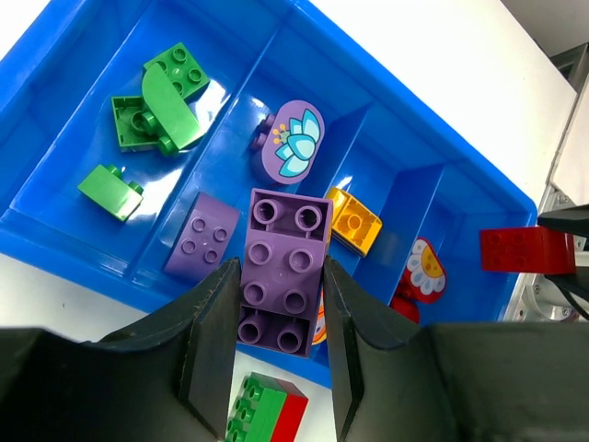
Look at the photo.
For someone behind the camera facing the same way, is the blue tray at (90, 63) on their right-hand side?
No

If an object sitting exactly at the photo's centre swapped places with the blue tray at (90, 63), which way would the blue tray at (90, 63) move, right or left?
Right

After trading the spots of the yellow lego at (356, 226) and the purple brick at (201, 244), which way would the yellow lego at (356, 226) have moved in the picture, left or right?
Left

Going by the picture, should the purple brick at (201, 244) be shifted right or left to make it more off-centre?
Left

